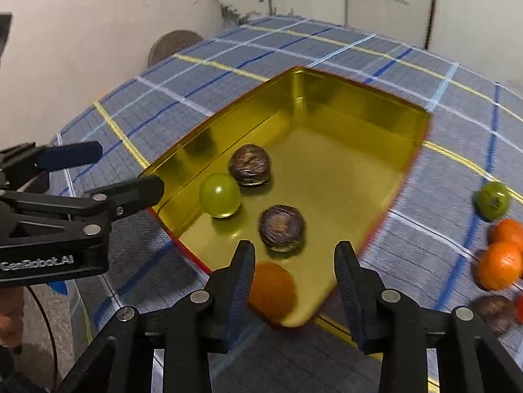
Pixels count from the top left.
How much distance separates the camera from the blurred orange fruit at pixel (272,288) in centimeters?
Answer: 17.5
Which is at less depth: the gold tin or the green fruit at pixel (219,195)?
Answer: green fruit
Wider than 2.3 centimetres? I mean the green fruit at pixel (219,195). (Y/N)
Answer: Y.
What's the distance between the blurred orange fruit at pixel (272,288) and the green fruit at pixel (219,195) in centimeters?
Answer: 8.2
